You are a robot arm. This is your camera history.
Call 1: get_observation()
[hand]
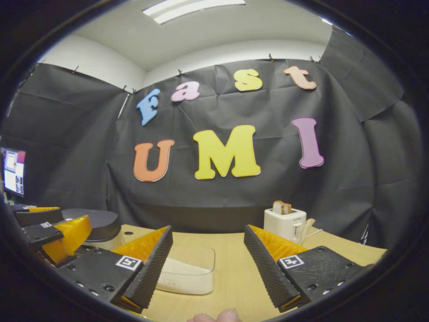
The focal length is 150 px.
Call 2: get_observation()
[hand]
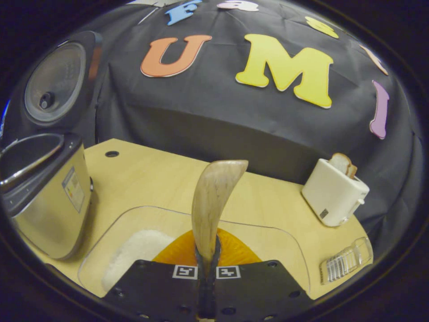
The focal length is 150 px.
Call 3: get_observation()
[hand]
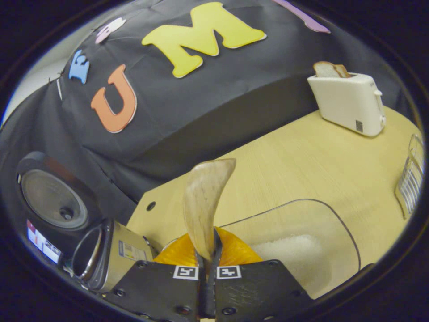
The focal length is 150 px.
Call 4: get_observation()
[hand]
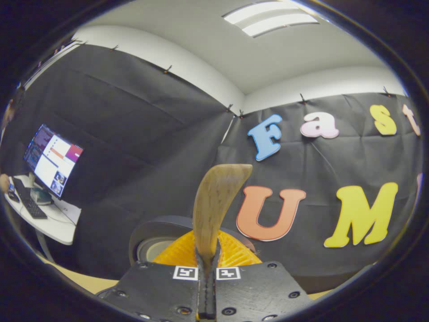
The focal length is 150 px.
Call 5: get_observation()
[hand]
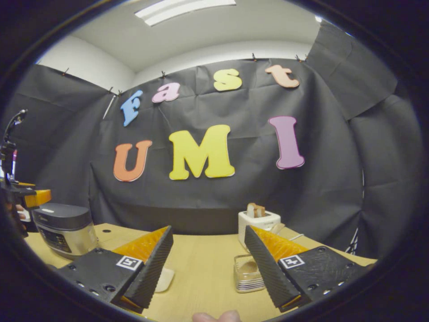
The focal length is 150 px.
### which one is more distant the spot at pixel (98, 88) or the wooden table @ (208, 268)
The spot at pixel (98, 88) is more distant.

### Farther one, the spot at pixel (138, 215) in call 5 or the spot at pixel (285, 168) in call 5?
Looks like the spot at pixel (138, 215) in call 5.

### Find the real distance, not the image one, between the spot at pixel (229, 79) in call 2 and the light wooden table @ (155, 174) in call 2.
They're about 0.487 m apart.

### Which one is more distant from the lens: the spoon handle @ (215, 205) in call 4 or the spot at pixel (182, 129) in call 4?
The spot at pixel (182, 129) in call 4 is the farther one.

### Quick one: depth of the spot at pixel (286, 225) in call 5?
That's 0.657 m.

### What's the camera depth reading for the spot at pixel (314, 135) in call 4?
I'd say 0.710 m.

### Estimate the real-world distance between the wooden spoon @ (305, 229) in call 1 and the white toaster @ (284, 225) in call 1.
That's roughly 0.158 m.

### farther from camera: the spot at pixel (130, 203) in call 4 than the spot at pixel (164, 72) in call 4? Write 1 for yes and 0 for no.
0

